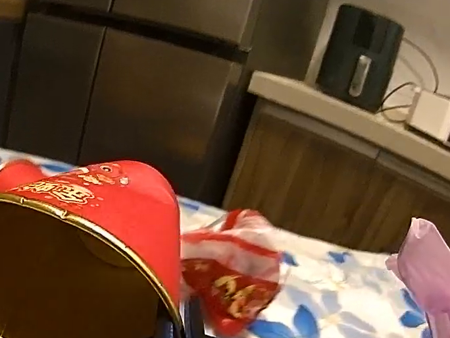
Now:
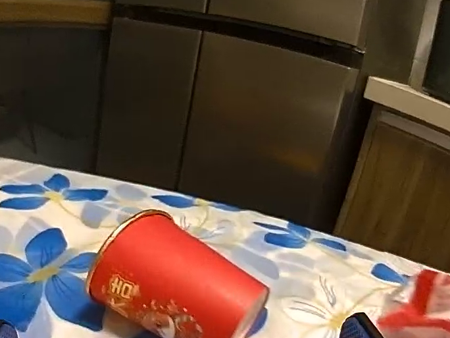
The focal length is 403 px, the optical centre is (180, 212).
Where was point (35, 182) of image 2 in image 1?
out of view
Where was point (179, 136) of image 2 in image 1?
[80, 124]
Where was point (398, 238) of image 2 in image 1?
[280, 218]
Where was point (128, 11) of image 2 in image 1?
[42, 7]
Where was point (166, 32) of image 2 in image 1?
[73, 28]
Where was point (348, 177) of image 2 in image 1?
[233, 163]
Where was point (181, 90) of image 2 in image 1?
[84, 82]
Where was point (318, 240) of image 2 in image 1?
hidden
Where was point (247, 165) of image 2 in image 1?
[138, 151]
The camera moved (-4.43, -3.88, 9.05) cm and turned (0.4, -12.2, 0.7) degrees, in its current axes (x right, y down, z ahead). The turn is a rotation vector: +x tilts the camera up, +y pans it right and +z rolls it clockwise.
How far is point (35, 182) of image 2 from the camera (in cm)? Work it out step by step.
Same point in image 1: out of view, so can't triangulate
Depth ≈ 39.5 cm
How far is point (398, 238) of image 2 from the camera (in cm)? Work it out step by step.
Same point in image 1: (280, 218)
Lens distortion: too large to triangulate
Depth ≈ 82.0 cm
